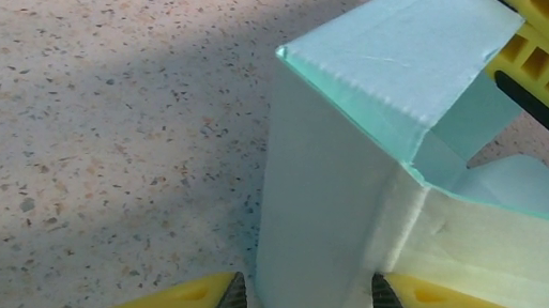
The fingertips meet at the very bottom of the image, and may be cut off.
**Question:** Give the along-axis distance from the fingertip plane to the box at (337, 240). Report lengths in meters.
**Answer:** Looks like 0.010 meters.

